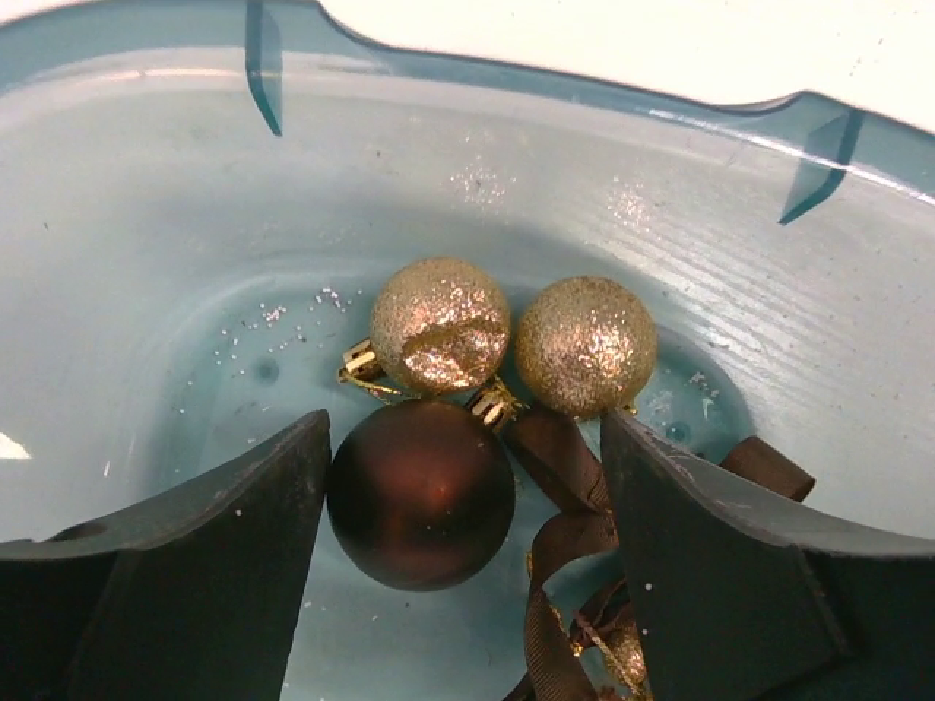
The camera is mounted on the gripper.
**Question:** Suppose the gold ball located at <586, 336> is moved to where the dark brown ball located at <420, 488> now sits. Which way does it go in the image, left or right?
1. left 2. right
**Answer:** 1

**Question:** If the picture were reflected across its vertical centre line, is the gold ball located at <586, 336> then to the left or right of the dark brown ball located at <420, 488>?
1. right 2. left
**Answer:** 2

**Question:** With y measured downward from the top of the image, whose center has the lower y number, the gold ball located at <586, 336> or the dark brown ball located at <420, 488>?
1. the dark brown ball 2. the gold ball
**Answer:** 2

